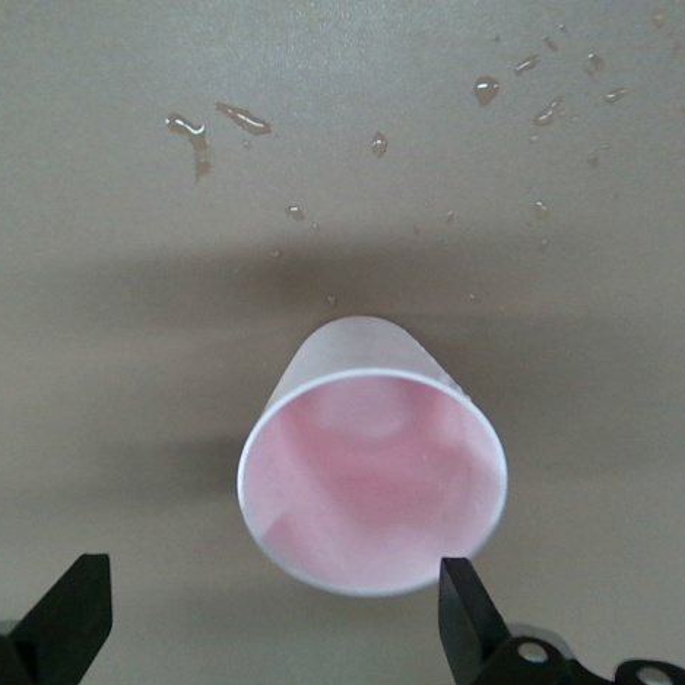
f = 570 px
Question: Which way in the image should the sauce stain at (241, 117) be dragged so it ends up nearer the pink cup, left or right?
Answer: Right

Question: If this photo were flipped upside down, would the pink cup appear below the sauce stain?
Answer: No

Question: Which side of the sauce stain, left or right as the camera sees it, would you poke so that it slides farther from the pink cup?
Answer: Right

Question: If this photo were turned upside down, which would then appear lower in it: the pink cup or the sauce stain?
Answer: The sauce stain

